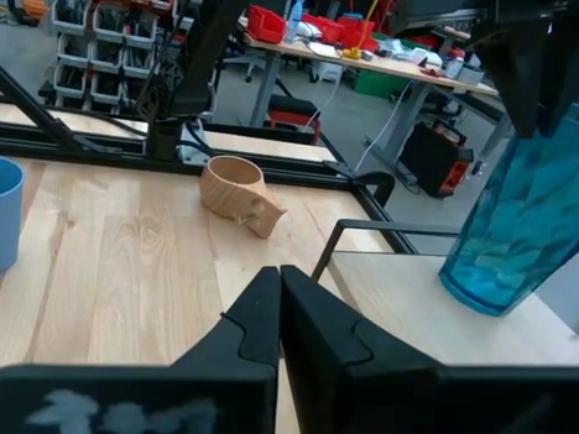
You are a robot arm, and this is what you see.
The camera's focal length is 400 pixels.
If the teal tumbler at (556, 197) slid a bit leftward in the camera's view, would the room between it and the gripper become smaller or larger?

smaller

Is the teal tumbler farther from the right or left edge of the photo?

left

